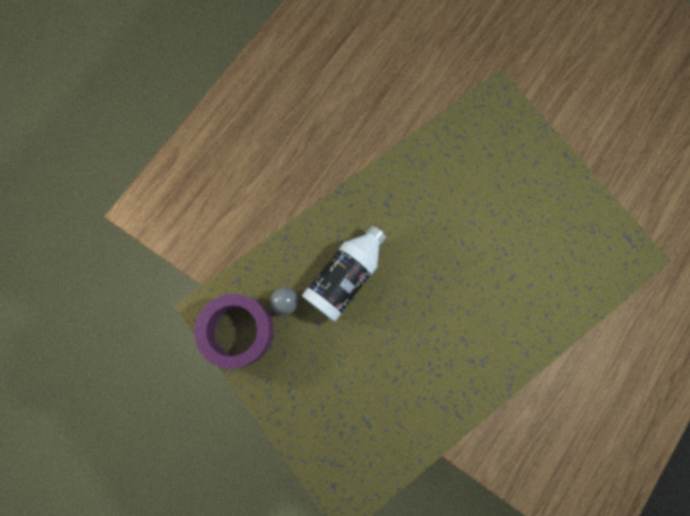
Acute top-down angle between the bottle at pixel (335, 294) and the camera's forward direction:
38 deg
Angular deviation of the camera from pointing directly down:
11 deg
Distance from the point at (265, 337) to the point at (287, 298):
3 inches
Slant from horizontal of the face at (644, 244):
0 deg
